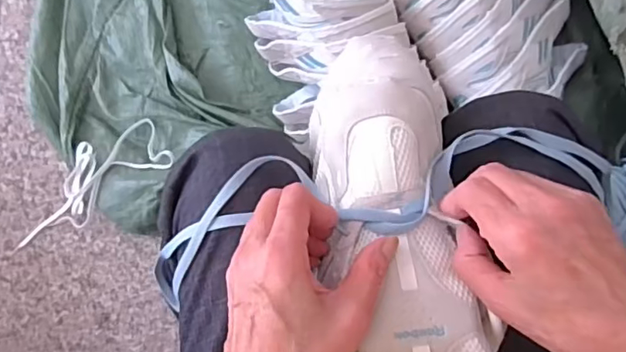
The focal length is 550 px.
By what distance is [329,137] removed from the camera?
388mm

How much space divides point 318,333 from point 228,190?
0.440ft

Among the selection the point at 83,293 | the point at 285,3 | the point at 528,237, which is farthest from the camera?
the point at 83,293

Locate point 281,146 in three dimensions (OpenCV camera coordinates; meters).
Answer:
(-0.024, -0.022, 0.424)

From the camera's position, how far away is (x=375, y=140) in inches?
14.05

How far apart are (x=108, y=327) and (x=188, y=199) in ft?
1.626

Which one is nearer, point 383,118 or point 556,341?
point 556,341

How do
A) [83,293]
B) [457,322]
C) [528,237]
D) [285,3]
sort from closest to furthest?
1. [528,237]
2. [457,322]
3. [285,3]
4. [83,293]

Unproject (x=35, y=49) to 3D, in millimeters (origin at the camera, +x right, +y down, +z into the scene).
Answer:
(-427, -193, 843)

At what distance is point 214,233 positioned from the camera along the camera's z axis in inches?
15.08

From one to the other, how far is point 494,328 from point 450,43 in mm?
480

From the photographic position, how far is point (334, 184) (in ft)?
1.280

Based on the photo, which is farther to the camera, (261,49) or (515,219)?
(261,49)

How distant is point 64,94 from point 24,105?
0.251ft

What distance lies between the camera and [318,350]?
0.949 feet

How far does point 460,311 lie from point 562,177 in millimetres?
129

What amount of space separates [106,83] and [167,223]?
503 mm

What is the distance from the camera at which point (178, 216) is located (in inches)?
16.31

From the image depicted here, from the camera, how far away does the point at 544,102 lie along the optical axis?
402 millimetres

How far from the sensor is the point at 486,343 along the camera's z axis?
1.093 ft

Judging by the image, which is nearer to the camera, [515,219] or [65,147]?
[515,219]

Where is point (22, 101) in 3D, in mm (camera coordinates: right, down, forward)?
(-452, -115, 850)

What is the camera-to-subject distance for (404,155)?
360 millimetres
